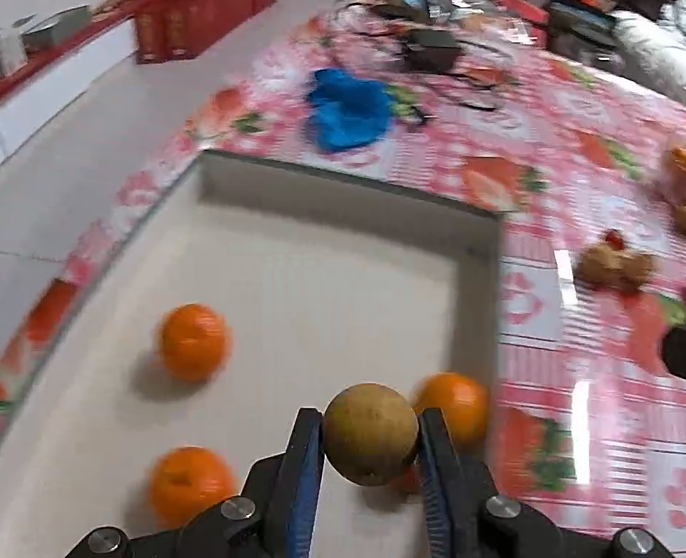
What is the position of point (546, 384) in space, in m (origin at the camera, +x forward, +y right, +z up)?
(0.219, 0.109, -0.056)

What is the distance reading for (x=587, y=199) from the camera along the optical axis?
1.113 ft

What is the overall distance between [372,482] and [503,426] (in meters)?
0.123

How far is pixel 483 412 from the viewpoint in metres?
0.176

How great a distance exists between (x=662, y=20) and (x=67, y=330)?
305.2 centimetres

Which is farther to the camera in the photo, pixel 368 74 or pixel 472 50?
pixel 472 50

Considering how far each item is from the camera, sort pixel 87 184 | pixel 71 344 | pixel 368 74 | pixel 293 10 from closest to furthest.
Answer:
pixel 71 344, pixel 368 74, pixel 87 184, pixel 293 10

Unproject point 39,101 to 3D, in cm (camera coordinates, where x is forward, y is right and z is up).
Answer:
(129.6, -113.6, 67.5)

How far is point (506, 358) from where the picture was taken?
0.231m

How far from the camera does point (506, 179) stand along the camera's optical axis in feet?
1.132

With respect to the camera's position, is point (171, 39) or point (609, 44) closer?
point (609, 44)

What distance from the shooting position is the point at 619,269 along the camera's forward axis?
255 millimetres

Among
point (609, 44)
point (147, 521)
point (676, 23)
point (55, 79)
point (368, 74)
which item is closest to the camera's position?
point (147, 521)

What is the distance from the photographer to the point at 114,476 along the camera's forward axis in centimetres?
17.2

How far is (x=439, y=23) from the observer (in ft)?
2.798

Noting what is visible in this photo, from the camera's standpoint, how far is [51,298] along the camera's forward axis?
8.07 inches

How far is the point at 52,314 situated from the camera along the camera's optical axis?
0.666 feet

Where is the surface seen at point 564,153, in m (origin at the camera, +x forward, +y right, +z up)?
(0.386, 0.213, 0.125)

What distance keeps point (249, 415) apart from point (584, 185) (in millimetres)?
335

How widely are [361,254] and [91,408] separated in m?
0.178

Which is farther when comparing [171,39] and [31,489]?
[171,39]

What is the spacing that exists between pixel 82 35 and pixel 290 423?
1.982m

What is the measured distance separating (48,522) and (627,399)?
31.1cm
